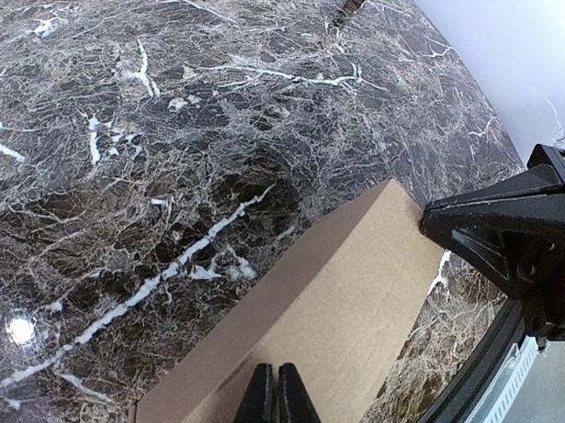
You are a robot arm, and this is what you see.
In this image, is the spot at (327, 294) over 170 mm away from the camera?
No
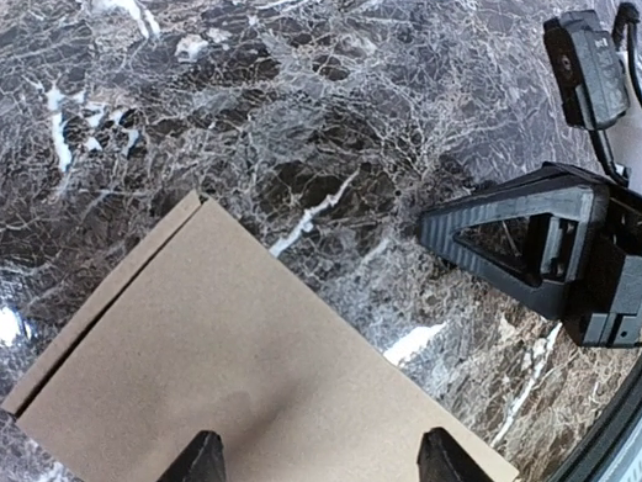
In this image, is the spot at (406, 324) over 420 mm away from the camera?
No
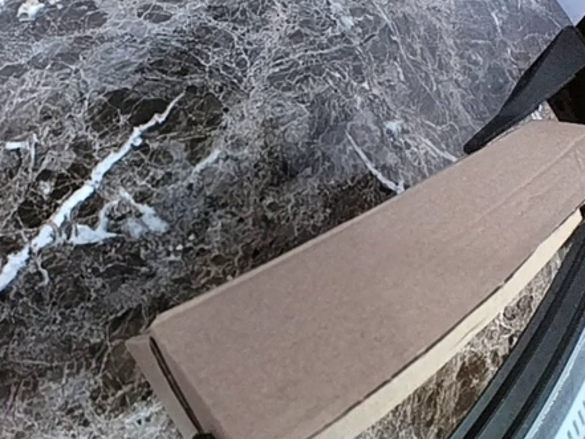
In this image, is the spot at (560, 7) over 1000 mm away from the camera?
No
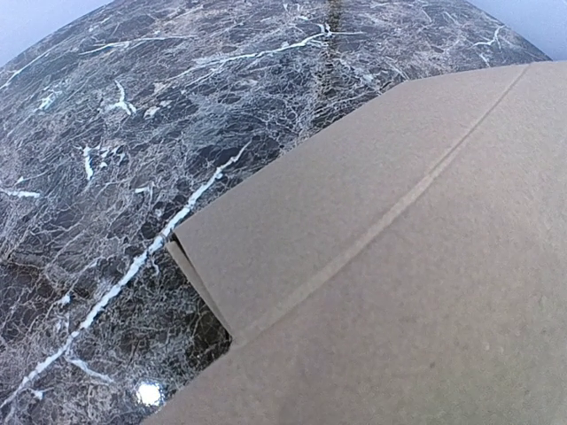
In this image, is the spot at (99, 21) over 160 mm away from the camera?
Yes
